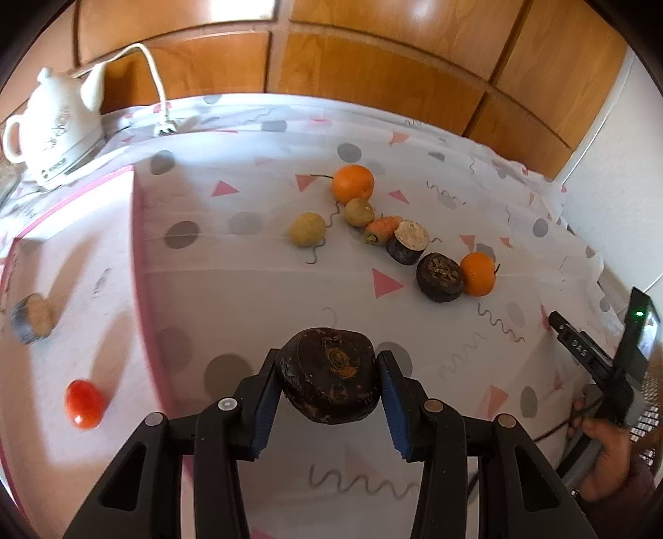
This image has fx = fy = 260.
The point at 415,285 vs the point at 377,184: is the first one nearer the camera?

Yep.

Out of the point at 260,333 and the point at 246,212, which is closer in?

The point at 260,333.

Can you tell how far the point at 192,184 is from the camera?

20.3 cm.

